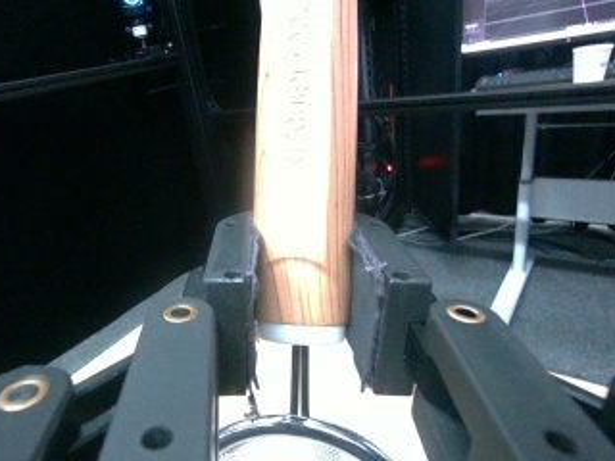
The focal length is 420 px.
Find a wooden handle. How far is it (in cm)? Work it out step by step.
Location: (306, 81)
Opposite edges: (255, 161), (353, 164)
Size in the image = sqrt((353 - 255)**2 + (164 - 161)**2) = 98 px
Real size ~ 2.3 cm
Depth = focal length * real size / size in the image = 420 * 2.3 / 98 = 9.9 cm
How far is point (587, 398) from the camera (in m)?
0.06
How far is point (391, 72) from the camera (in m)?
1.82
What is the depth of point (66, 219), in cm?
113.9
